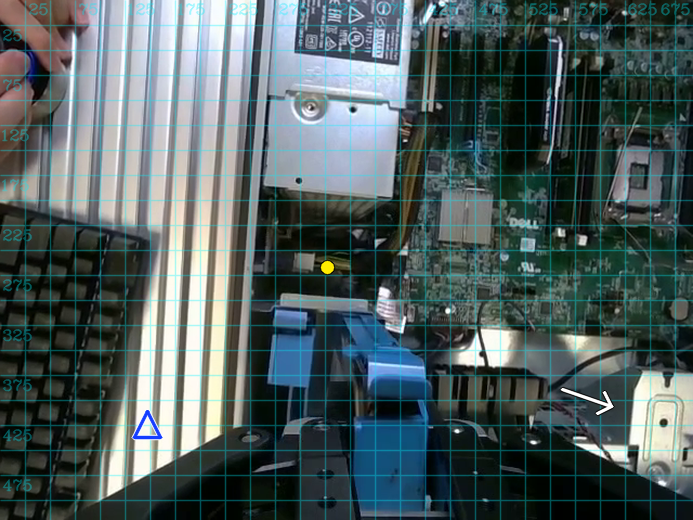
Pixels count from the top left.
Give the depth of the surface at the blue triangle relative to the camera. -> About 369mm.
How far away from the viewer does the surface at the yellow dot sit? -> About 282mm.
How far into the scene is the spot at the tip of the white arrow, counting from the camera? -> About 311mm.
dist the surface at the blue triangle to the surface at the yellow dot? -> About 229mm.
